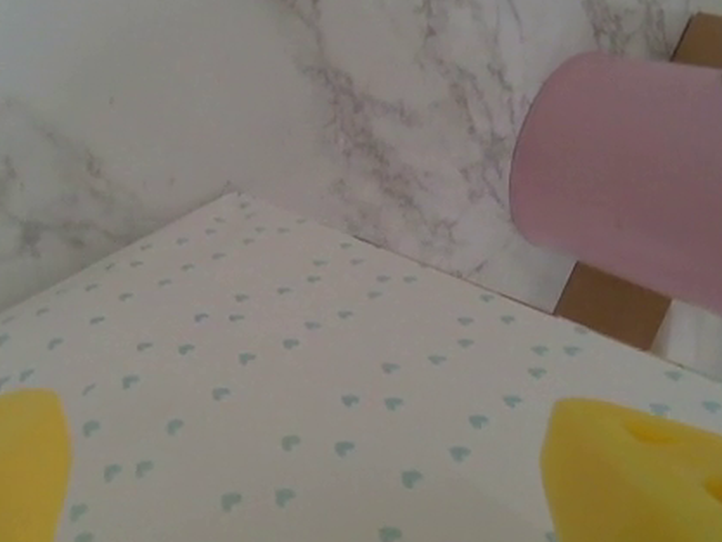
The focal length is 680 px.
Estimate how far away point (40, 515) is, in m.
0.087
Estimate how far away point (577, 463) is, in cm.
8.4
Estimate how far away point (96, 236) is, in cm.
20.2
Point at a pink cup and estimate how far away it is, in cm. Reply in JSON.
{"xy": [709, 194], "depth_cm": 26.4}
